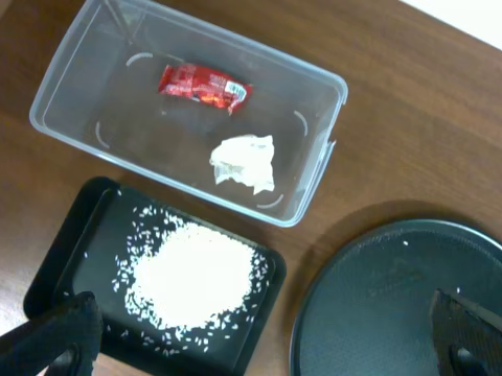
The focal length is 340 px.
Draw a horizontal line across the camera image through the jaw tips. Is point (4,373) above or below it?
Below.

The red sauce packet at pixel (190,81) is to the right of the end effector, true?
No.

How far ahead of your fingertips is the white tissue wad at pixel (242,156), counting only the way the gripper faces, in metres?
Approximately 0.337 m.

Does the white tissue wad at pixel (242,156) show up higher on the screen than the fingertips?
Yes.

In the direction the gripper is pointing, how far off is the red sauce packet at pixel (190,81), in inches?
Approximately 15.4 in.

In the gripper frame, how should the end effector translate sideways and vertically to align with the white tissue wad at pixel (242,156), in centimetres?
3.3 cm left, 8.2 cm down.

